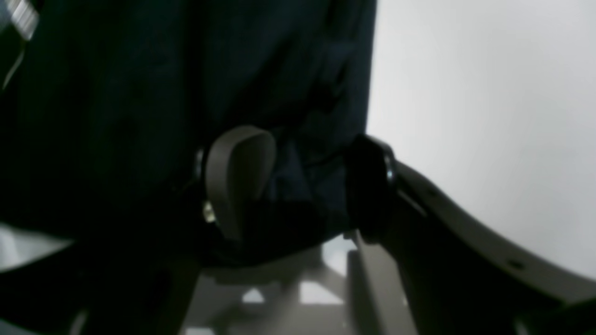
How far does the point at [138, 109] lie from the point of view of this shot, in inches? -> 5.0 in.
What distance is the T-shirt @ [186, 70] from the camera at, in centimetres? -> 12.9 cm.
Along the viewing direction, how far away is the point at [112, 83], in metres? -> 0.127 m.
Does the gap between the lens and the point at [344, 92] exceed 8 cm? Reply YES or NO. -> YES.
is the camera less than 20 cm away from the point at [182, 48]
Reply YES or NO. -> YES.
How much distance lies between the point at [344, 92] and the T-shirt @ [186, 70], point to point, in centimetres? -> 8.1 cm.
